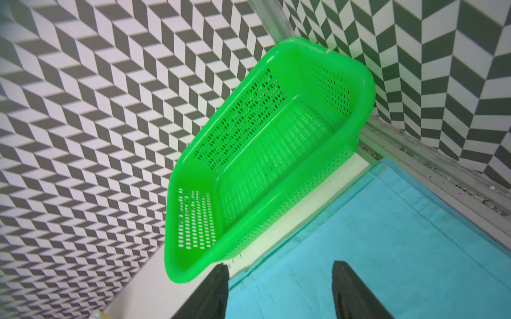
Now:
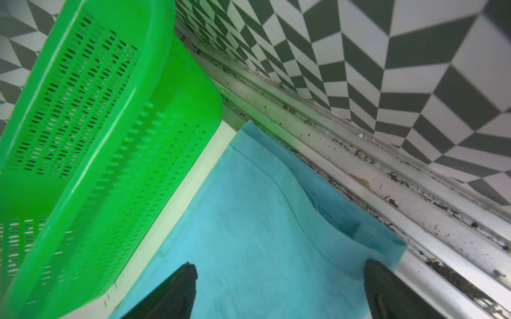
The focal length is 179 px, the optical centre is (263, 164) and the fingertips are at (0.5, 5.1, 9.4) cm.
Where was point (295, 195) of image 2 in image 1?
[445, 223]
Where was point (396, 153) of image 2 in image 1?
out of view
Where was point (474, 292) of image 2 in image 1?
out of view
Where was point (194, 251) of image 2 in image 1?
[325, 245]
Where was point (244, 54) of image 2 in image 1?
[375, 105]
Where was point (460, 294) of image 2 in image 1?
out of view
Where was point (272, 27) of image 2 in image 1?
[433, 98]
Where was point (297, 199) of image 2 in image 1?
[448, 226]
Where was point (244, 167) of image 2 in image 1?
[381, 190]
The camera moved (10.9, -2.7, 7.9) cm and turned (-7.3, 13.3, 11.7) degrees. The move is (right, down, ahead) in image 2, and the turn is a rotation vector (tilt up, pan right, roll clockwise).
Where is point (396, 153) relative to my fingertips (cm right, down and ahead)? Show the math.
In image 1: out of view, so can't triangulate
Depth ≈ 16.7 cm
Right of the camera = (x - centre x) * depth / focal length = (396 - 263) * 16.7 / 179 = 12.4 cm
Down from the camera = (y - centre y) * depth / focal length = (153 - 164) * 16.7 / 179 = -1.0 cm
Offset = (right, down, depth) - fingertips = (12.4, -1.0, 16.7) - (0.5, 5.1, 9.4) = (11.9, -6.1, 7.3) cm
Would closing now pinch that exact spot? no
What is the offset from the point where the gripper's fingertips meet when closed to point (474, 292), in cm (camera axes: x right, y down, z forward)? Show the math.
In image 1: out of view, so can't triangulate
Depth ≈ 12.2 cm
Right of the camera ≈ 14.5 cm
Down from the camera ≈ 8.2 cm
Offset = (right, down, depth) - fingertips = (14.5, 8.2, 12.2) - (0.5, 5.1, 9.4) = (14.0, 3.1, 2.8) cm
Would closing now pinch that exact spot? no
